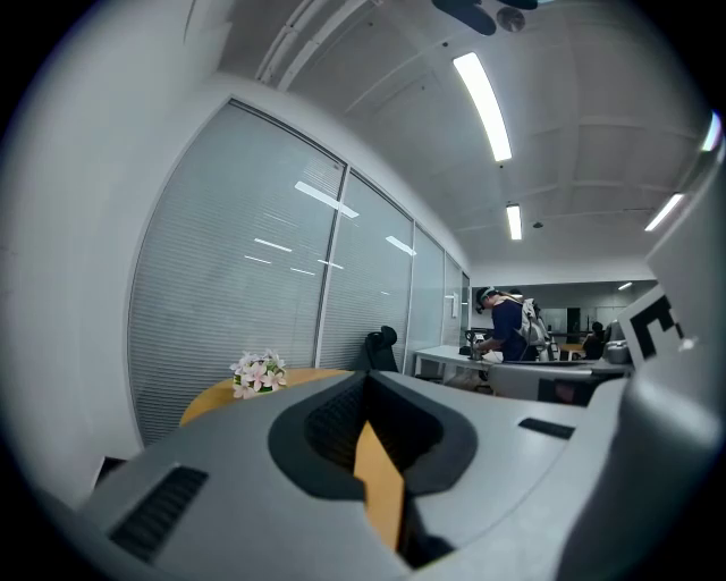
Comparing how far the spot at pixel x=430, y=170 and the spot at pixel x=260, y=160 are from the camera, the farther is the spot at pixel x=430, y=170.
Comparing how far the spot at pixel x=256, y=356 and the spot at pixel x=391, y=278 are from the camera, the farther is the spot at pixel x=391, y=278.
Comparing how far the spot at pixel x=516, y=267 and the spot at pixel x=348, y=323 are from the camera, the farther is the spot at pixel x=516, y=267.
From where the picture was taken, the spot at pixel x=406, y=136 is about 1.71 metres away.
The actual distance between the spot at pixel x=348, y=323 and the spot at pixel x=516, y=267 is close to 4.53 metres.
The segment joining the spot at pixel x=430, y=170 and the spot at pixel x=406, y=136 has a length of 0.73 metres.
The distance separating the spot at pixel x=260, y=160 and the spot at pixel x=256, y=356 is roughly 1.10 metres.
